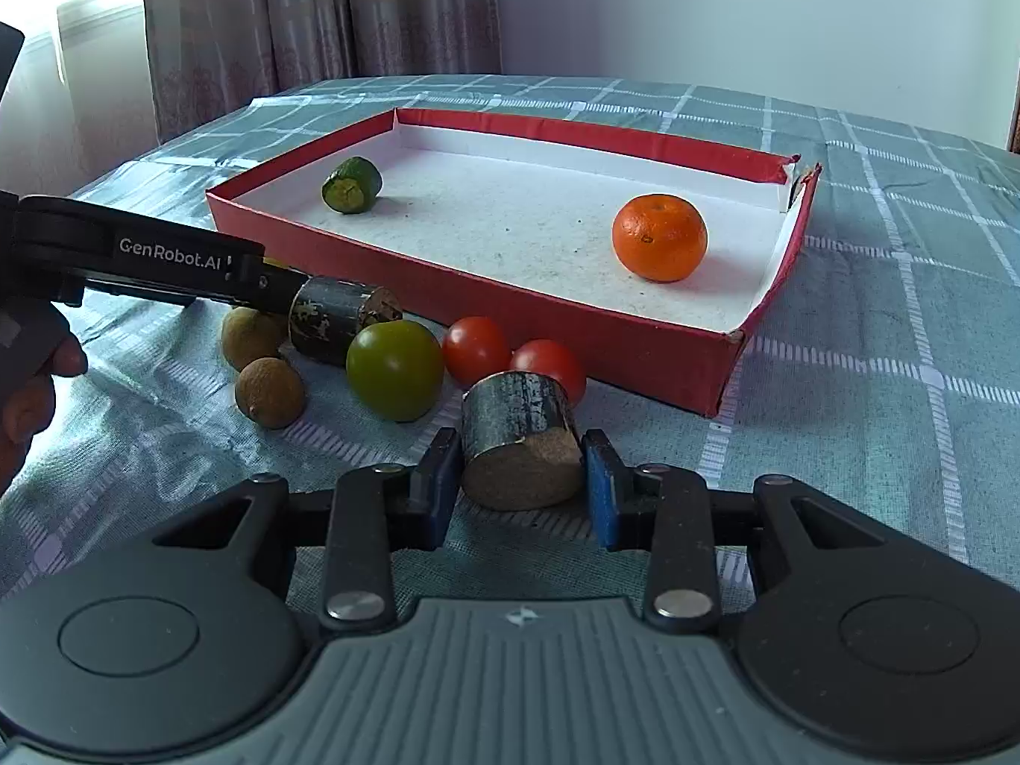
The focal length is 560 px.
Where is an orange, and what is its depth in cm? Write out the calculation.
Pixel: (659, 238)
Edges: (611, 238), (707, 238)
Apparent size = 707 - 611 = 96 px
Real size ≈ 4.4 cm
Distance from the camera = focal length * real size / apparent size = 560 * 4.4 / 96 = 25.7 cm
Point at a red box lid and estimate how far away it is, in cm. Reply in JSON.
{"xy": [602, 334], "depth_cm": 18.6}
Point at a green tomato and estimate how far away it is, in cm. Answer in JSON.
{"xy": [394, 369], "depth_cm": 18.0}
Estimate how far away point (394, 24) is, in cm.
107.1
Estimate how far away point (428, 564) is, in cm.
14.2
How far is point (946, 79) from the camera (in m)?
0.735
